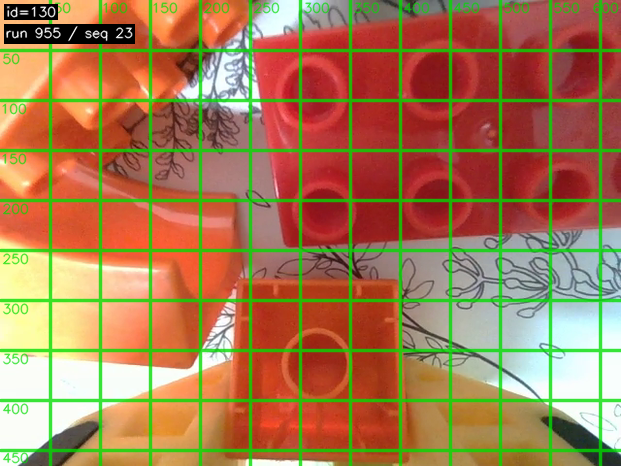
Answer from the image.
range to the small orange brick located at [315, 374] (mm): 72
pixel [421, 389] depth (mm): 72
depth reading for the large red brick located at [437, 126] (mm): 52
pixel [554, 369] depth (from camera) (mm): 91
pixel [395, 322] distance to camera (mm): 72
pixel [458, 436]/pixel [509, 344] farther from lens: pixel [509, 344]
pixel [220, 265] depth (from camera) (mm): 73
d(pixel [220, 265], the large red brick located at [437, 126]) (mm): 45
